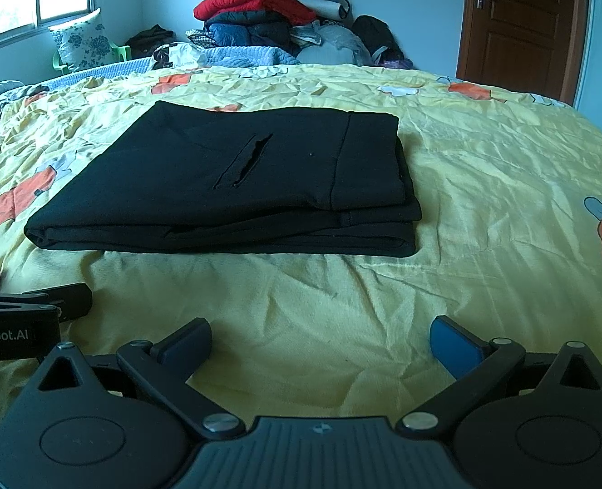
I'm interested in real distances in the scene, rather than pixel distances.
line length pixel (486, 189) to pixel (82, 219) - 29.0 centimeters
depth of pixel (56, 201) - 20.8 centimeters
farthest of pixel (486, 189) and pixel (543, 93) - pixel (543, 93)
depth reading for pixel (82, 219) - 18.6 centimeters
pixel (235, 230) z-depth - 18.4 centimeters
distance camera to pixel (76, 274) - 17.8 centimeters
